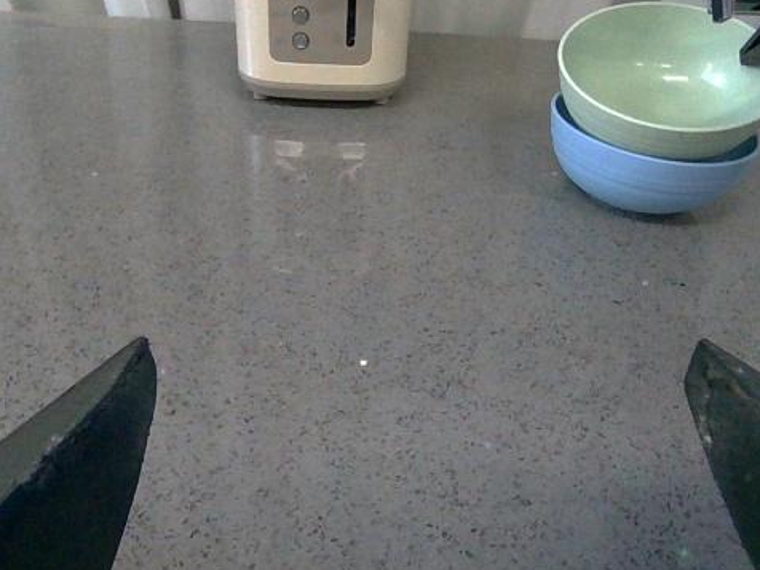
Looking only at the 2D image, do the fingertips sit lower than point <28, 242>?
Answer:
Yes
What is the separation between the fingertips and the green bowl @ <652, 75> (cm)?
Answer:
42.1 cm
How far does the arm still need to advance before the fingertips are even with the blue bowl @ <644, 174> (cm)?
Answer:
26.3 cm
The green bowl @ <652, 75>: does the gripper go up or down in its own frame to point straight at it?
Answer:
Down
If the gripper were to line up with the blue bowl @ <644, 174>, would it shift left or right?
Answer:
Right
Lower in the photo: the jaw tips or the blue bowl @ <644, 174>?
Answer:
The jaw tips
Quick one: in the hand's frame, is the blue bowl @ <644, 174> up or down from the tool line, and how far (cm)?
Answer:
9.1 cm down
